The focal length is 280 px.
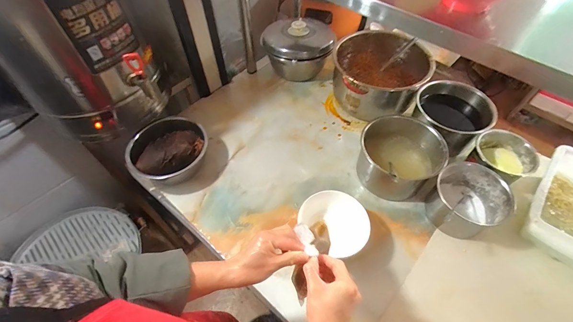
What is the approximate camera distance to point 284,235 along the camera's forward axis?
45.8cm

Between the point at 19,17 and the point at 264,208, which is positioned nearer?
the point at 19,17

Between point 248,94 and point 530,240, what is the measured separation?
0.909 meters

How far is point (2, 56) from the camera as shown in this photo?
0.549 metres

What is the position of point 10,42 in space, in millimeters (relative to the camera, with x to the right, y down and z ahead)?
(-523, -224, 539)

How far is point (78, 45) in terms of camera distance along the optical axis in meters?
0.570

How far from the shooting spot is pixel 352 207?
65.1 centimetres

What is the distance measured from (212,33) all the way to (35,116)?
1.909 ft

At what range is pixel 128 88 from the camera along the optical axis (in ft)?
2.270

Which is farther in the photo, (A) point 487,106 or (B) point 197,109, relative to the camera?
(B) point 197,109

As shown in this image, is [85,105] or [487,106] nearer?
[85,105]

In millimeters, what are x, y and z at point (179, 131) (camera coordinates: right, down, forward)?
(-302, -83, 802)

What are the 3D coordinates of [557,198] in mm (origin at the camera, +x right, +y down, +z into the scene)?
(669, 93, 702)

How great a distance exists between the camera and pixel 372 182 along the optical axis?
749 mm

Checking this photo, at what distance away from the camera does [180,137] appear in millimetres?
780

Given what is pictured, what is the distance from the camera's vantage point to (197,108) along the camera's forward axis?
0.972 meters

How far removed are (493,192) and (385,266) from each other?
321mm

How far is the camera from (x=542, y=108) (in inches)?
78.03

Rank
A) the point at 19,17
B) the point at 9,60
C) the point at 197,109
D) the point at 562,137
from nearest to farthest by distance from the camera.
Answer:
the point at 19,17 < the point at 9,60 < the point at 197,109 < the point at 562,137

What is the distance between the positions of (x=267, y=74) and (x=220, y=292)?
104.3 centimetres

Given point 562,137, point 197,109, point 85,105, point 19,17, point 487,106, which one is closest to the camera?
point 19,17

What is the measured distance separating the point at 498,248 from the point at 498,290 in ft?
0.317

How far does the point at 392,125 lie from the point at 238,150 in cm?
44.3
